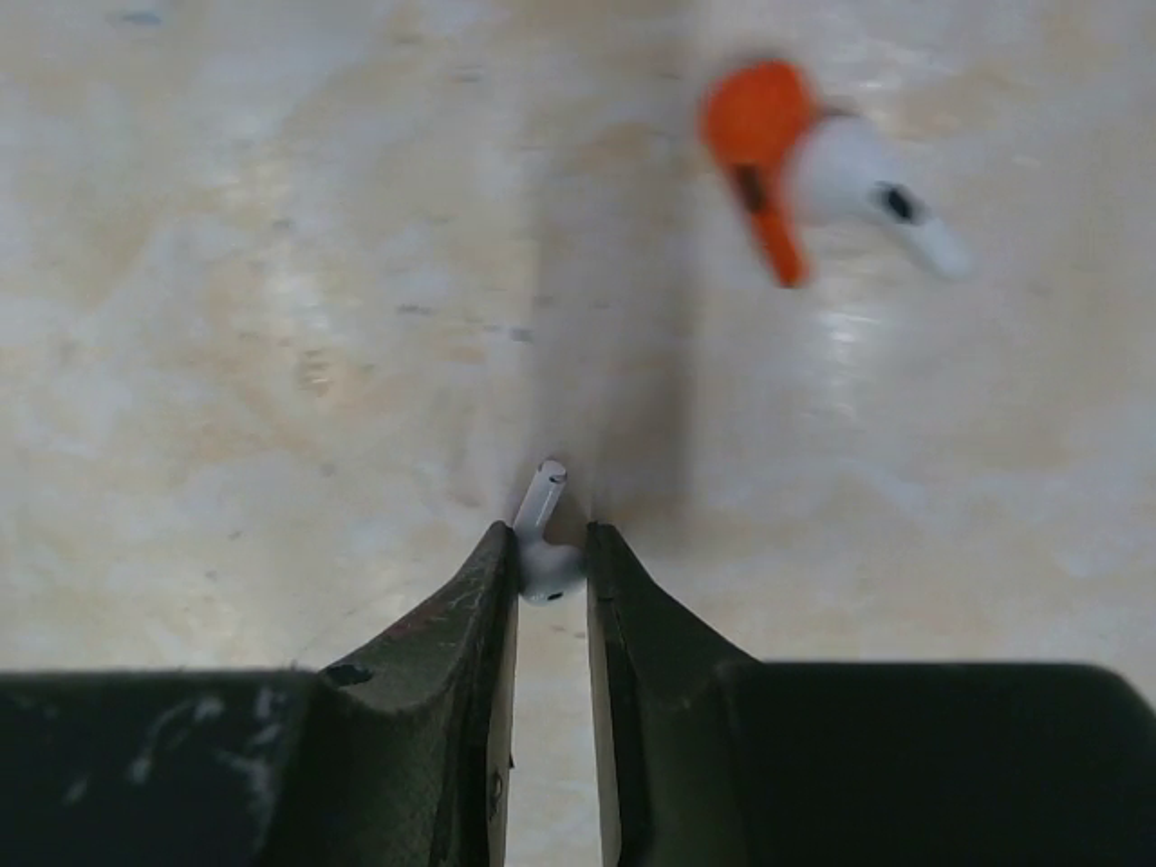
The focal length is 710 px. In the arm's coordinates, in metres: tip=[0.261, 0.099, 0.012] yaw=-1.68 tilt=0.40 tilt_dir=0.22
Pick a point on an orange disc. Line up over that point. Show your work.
Orange disc: at (761, 109)
Going straight down, the gripper lands at: (561, 528)
Offset right in the image ~ 0.030 m
Offset up in the image ~ 0.083 m
Image right, in the arm's axes = (cos(yaw), sin(yaw)) = (cos(-1.68), sin(-1.68)) = (-0.109, -0.994)
Image up, in the arm's axes = (-sin(yaw), cos(yaw)) = (0.994, -0.109)
Move = offset right * image right + offset up * image up = 0.030 * (-0.109, -0.994) + 0.083 * (0.994, -0.109) = (0.079, -0.039) m
New position = tip + move = (0.261, 0.099) + (0.079, -0.039) = (0.340, 0.060) m
Length of the move = sqrt(0.079**2 + (-0.039)**2) = 0.088 m
Already lined up (within 0.02 m)? 0.088 >= 0.02, so no
